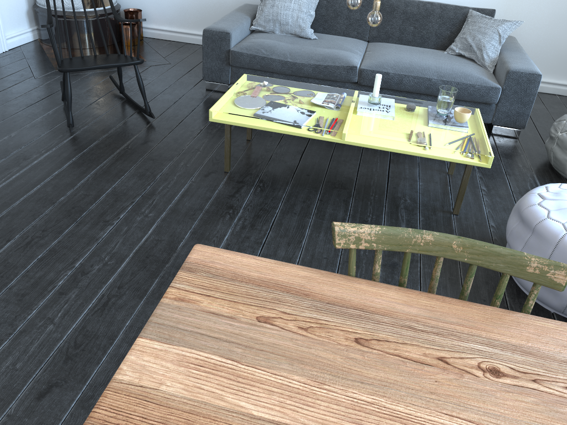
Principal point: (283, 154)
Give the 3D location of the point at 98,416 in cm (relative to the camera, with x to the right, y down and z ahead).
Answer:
(-27, 39, 72)

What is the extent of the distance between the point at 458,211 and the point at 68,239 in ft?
6.19

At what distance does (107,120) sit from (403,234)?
8.66 feet

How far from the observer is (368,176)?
2.82 meters

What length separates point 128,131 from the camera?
310 centimetres

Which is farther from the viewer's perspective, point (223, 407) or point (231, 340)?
point (231, 340)

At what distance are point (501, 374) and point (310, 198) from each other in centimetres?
176

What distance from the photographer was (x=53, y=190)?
97.2 inches

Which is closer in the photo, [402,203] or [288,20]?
[402,203]

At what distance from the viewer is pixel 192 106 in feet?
11.5

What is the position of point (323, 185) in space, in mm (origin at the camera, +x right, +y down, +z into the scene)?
(218, 173, 2691)

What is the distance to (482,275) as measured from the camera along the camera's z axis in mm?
2132

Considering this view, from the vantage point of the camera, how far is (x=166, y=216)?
2344mm

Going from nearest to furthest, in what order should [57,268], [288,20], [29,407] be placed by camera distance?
1. [29,407]
2. [57,268]
3. [288,20]

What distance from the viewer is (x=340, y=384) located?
797 mm

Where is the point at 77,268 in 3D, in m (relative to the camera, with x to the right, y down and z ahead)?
(-0.84, 0.46, 1.99)

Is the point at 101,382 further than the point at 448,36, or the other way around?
the point at 448,36

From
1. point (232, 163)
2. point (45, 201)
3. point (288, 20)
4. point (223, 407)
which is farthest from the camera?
point (288, 20)

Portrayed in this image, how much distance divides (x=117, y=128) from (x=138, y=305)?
1570 mm

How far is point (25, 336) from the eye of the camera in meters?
1.68

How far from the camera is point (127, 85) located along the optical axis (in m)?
3.78

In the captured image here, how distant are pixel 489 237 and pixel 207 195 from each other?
4.66ft

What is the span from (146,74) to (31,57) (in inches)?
41.7
